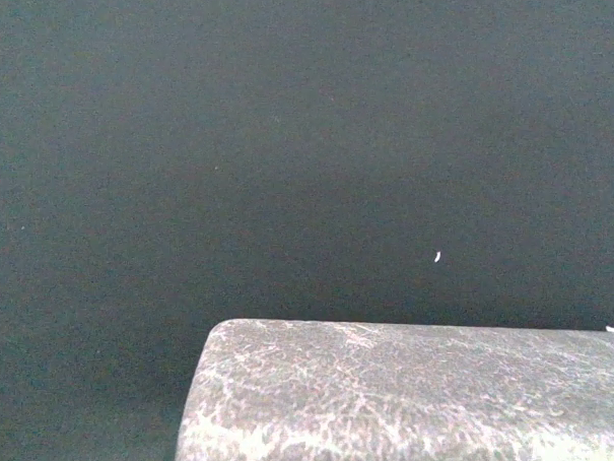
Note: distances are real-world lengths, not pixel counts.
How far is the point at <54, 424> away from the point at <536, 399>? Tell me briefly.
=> About 109 mm, straight-line.
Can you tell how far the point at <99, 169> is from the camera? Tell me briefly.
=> Roughly 117 mm.
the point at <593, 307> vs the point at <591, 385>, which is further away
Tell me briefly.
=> I think the point at <593, 307>.
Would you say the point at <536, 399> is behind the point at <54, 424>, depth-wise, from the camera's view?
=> no
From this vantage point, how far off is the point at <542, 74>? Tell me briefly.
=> Roughly 138 mm.
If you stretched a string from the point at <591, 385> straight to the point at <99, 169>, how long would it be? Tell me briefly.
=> They're about 121 mm apart.
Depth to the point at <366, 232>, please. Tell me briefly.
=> Maybe 125 mm.
